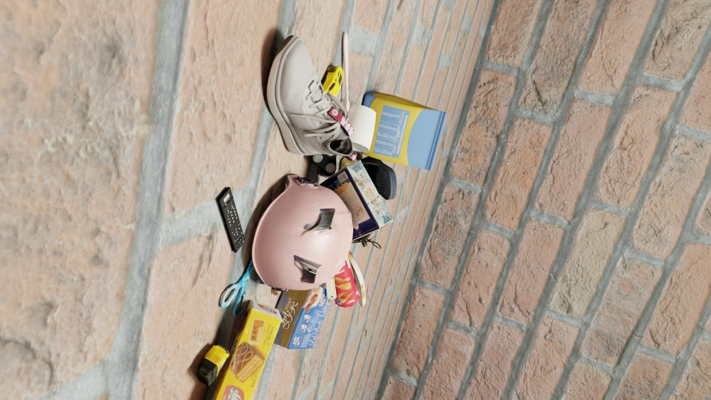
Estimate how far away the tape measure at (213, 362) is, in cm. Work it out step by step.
Edges: (222, 346), (201, 382)
Real size parallel to the image plane ~ 7.3 cm
Size in pixels = sqrt((222 - 201)**2 + (382 - 346)**2) = 42 px
Focal length ~ 510 px
Distance from the camera = focal length * real size / size in pixels = 510 * 7.3 / 42 = 88.6 cm
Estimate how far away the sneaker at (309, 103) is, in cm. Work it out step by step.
Edges: (289, 36), (343, 156)
Real size parallel to the image plane ~ 22.1 cm
Size in pixels = sqrt((343 - 289)**2 + (156 - 36)**2) = 132 px
Distance from the camera = focal length * real size / size in pixels = 510 * 22.1 / 132 = 85.4 cm
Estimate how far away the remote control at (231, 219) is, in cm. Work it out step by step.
Edges: (221, 191), (239, 250)
Real size parallel to the image plane ~ 10.1 cm
Size in pixels = sqrt((239 - 221)**2 + (250 - 191)**2) = 62 px
Distance from the camera = focal length * real size / size in pixels = 510 * 10.1 / 62 = 83.1 cm
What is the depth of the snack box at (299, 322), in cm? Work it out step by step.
Edges: (302, 290), (302, 348)
Real size parallel to the image plane ~ 14.2 cm
Size in pixels = 348 - 290 = 58 px
Distance from the camera = focal length * real size / size in pixels = 510 * 14.2 / 58 = 124.9 cm
